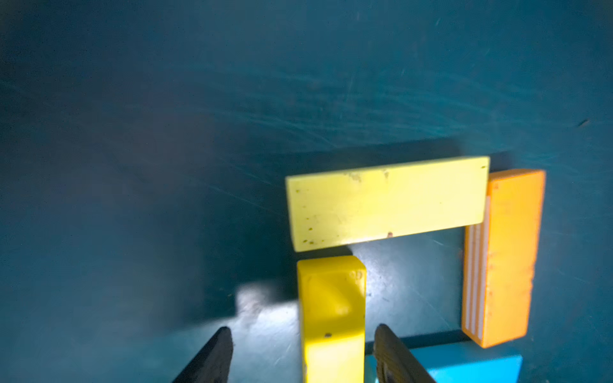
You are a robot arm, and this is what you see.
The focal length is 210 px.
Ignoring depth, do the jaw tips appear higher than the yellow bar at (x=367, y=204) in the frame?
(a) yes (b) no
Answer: b
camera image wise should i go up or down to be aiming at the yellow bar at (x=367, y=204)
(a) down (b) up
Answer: b
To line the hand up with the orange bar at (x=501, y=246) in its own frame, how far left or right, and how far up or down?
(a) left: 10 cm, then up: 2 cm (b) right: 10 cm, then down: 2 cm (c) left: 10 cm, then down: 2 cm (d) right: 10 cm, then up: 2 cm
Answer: d
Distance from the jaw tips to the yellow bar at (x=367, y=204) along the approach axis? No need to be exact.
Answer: 2 cm
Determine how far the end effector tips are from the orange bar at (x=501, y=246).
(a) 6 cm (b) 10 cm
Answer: b
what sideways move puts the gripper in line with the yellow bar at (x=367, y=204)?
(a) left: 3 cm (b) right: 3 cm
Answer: b
